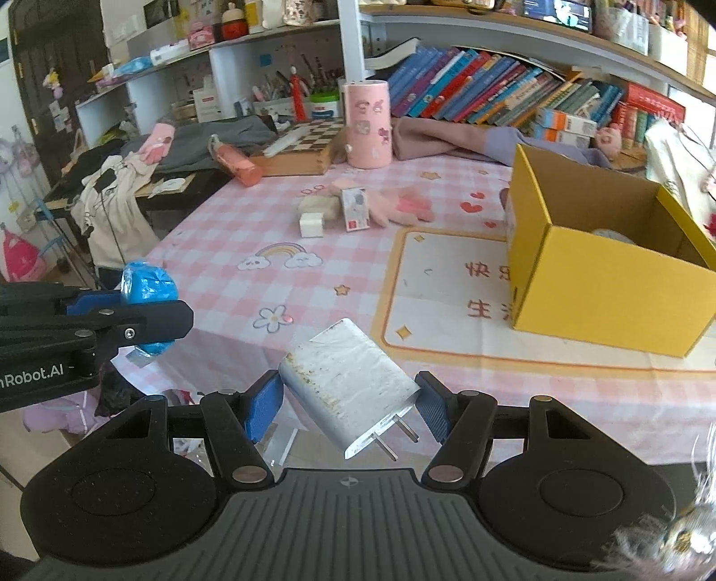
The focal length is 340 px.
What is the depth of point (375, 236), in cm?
41.5
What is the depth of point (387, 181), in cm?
53.6
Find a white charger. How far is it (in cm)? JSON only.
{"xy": [349, 384], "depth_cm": 11.9}
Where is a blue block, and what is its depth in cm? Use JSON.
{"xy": [150, 284], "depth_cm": 13.3}
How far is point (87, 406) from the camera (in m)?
0.781
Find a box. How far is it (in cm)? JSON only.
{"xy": [604, 277], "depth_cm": 21.2}
